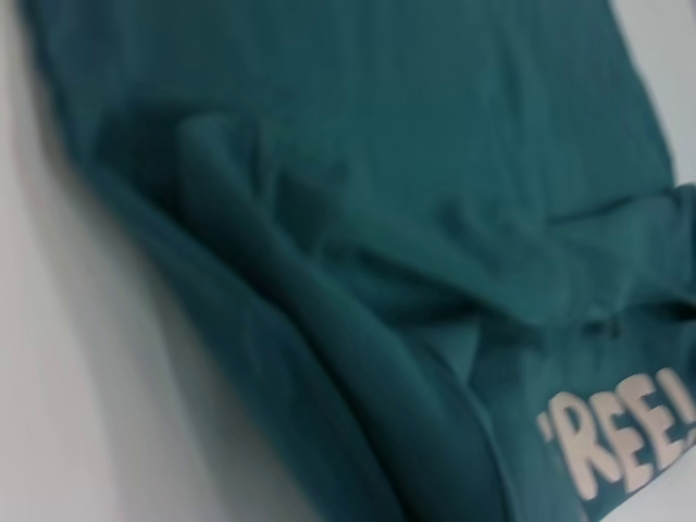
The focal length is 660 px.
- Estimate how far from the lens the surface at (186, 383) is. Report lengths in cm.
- Estimated at 20.1 centimetres.
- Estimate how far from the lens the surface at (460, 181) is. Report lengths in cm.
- Estimated at 33.4 centimetres.
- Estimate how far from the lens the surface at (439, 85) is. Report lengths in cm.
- Estimated at 34.8 centimetres.
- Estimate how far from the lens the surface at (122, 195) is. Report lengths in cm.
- Estimated at 20.1 centimetres.
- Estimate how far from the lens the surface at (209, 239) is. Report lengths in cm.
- Estimated at 22.5 centimetres.
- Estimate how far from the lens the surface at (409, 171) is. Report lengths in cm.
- Estimated at 31.0 centimetres.
